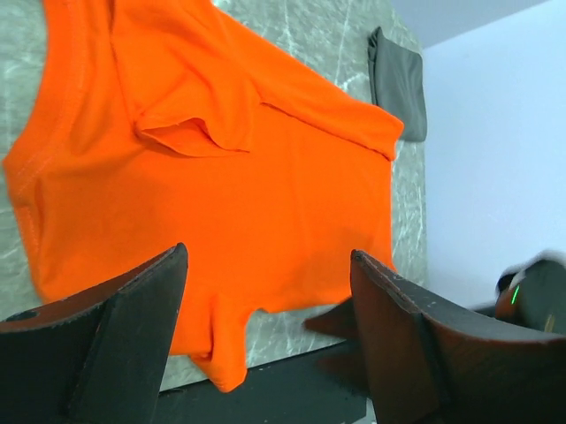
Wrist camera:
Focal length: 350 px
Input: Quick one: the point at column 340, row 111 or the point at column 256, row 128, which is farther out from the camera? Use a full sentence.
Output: Of the point at column 256, row 128 and the point at column 340, row 111, the more distant from the viewpoint is the point at column 340, row 111.
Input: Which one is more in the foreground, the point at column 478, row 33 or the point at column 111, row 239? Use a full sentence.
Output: Between the point at column 111, row 239 and the point at column 478, row 33, the nearer to the camera turns out to be the point at column 111, row 239.
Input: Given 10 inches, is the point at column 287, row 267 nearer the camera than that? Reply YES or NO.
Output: NO
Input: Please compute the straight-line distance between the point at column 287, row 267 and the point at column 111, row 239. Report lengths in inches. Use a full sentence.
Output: The distance separating the point at column 287, row 267 and the point at column 111, row 239 is roughly 9.0 inches.
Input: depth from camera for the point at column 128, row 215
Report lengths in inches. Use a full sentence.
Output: The range from the camera to the point at column 128, row 215 is 12.1 inches.
